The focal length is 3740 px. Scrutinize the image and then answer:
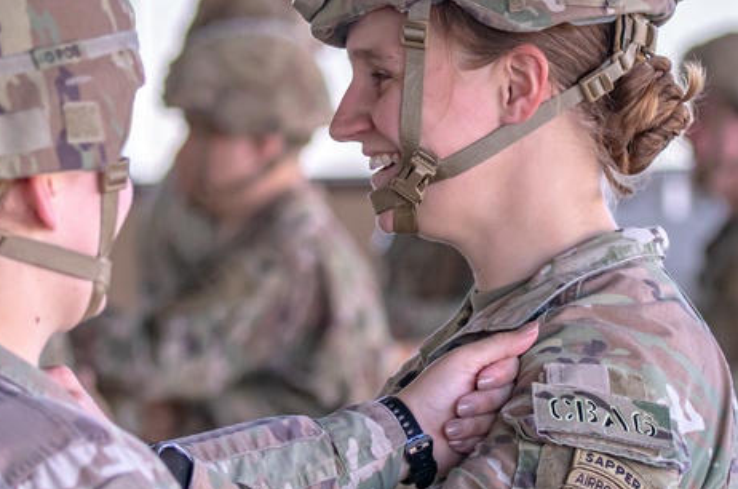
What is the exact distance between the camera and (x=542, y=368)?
365 cm

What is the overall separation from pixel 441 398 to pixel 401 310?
23.0 ft

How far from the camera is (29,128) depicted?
3.13m

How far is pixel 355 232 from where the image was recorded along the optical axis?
13455 millimetres

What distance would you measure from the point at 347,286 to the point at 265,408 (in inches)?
14.3

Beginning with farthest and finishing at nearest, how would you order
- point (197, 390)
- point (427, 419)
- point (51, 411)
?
point (197, 390) > point (427, 419) > point (51, 411)

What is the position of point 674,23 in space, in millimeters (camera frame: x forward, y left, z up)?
(23141, -1887, 1365)

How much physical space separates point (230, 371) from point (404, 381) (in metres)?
4.41

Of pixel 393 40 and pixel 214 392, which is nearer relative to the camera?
pixel 393 40

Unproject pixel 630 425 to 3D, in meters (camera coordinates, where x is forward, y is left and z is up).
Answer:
(3.49, -0.24, -0.17)

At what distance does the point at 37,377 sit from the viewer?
3.18 metres

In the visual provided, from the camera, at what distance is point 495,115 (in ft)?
12.8

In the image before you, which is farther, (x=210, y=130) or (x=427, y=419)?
(x=210, y=130)

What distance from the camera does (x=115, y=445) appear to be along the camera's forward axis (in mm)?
2975

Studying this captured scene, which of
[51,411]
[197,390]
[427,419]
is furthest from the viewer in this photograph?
[197,390]

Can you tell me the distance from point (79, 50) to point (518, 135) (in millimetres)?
808

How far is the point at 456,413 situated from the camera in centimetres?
374

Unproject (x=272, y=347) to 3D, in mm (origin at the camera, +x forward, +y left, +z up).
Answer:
(8591, 222, -237)

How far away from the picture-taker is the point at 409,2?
378 cm

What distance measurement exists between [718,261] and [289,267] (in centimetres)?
176

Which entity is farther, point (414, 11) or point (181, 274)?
point (181, 274)

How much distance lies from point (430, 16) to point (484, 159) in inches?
7.4

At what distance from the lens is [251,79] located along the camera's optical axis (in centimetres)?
871
